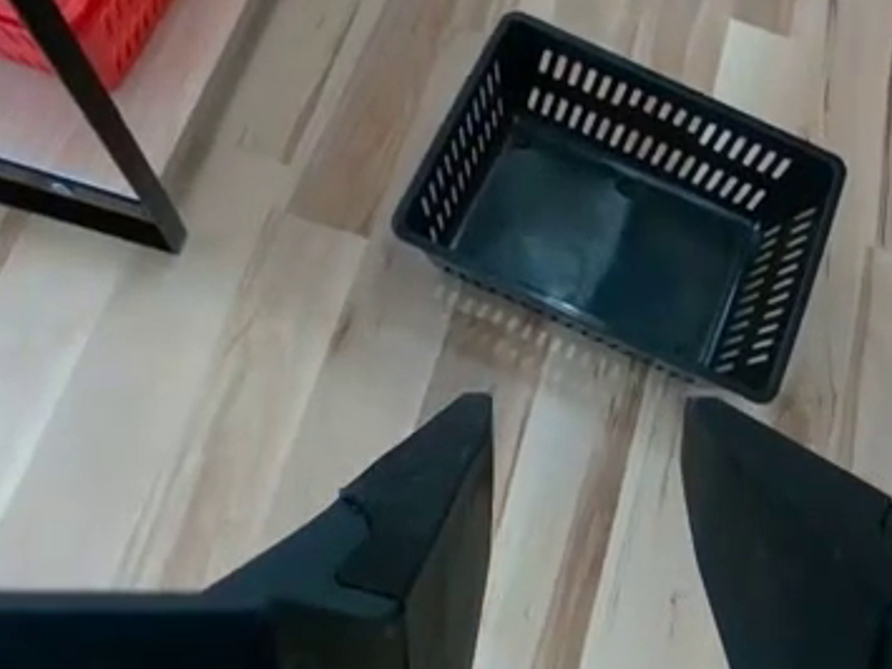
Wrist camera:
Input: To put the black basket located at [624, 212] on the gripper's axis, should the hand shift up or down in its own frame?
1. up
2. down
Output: 2.
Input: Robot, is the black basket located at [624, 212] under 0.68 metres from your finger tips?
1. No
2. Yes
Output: 2.
